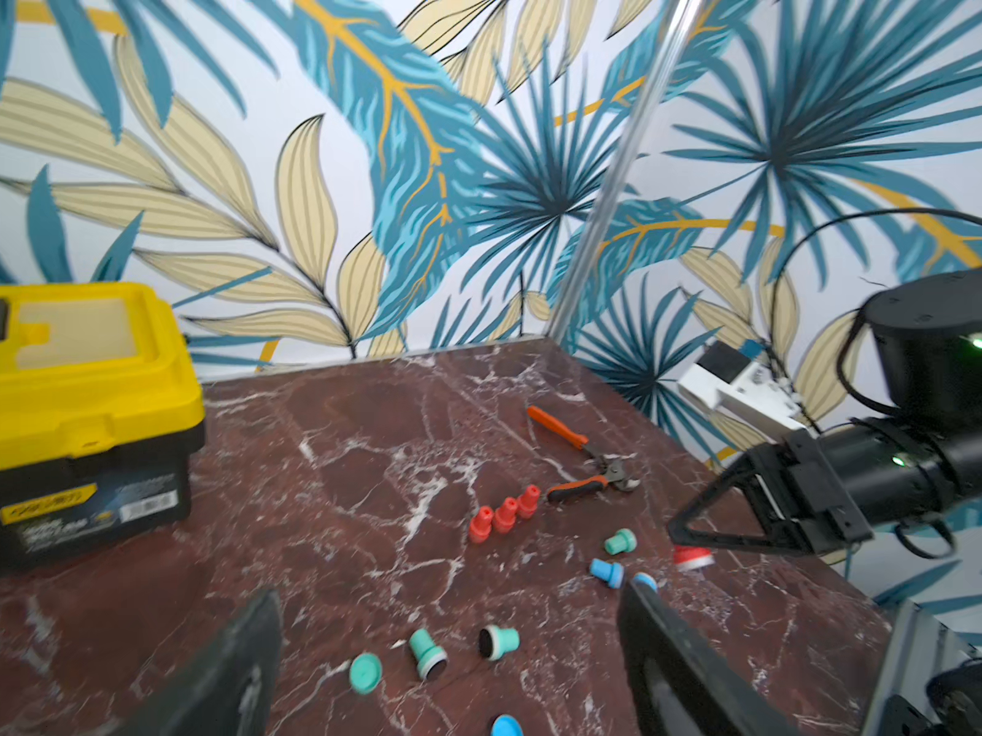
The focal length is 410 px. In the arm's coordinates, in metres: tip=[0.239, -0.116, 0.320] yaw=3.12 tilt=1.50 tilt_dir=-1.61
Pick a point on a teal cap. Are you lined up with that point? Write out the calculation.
Teal cap: at (364, 668)
Where the gripper would land if it went straight down: below the image
Offset right in the image ≈ 0.011 m
Offset up in the image ≈ 0.124 m
Image right, in the arm's axes = (cos(yaw), sin(yaw)) = (cos(3.12), sin(3.12)) = (-1.000, 0.022)
Image up, in the arm's axes = (-sin(yaw), cos(yaw)) = (-0.022, -1.000)
Move = offset right × image right + offset up × image up = 0.011 × (-1.000, 0.022) + 0.124 × (-0.022, -1.000) = (-0.014, -0.124) m
New position = tip + move = (0.239, -0.116) + (-0.014, -0.124) = (0.225, -0.240) m
Distance to move = √((-0.014)² + (-0.124)²) = 0.125 m
Lined up (within 0.02 m)? 0.125 ≥ 0.02, so no
